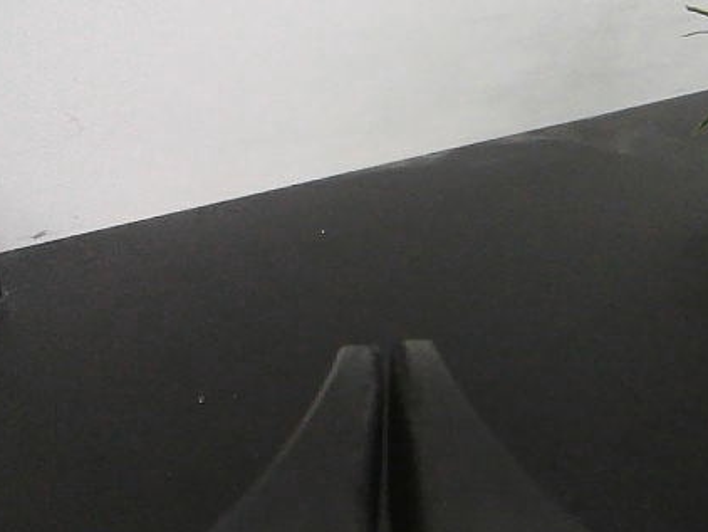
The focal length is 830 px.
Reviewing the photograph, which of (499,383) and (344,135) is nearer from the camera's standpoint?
(499,383)

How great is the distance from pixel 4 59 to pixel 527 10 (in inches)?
25.76

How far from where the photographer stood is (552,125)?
1.20 m

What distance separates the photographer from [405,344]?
0.63m

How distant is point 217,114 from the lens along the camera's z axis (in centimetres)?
85.5

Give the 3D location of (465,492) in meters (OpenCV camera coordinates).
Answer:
(0.010, 0.021, 0.080)

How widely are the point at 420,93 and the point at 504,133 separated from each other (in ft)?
0.60

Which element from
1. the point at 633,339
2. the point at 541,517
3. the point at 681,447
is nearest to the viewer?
the point at 541,517

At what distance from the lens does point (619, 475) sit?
1.668ft

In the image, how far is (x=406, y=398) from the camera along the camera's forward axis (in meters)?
0.10

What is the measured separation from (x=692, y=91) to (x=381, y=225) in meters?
0.78

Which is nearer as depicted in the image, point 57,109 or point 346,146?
point 57,109

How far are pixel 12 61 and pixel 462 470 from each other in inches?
28.94

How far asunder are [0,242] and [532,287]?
485 millimetres

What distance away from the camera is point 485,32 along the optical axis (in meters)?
1.04

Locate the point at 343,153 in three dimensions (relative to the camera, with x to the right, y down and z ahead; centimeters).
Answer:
(-1.3, -13.3, 97.4)

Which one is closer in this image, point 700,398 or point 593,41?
point 700,398

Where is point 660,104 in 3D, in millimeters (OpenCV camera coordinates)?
(488, -256, 1292)

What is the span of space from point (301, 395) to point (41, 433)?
16.5cm

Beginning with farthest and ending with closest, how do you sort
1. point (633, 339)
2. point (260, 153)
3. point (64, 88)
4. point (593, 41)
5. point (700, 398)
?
point (593, 41) > point (260, 153) > point (64, 88) > point (633, 339) > point (700, 398)

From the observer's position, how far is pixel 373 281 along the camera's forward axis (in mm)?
728

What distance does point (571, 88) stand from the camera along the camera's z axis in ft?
3.91

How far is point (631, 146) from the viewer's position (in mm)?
1098
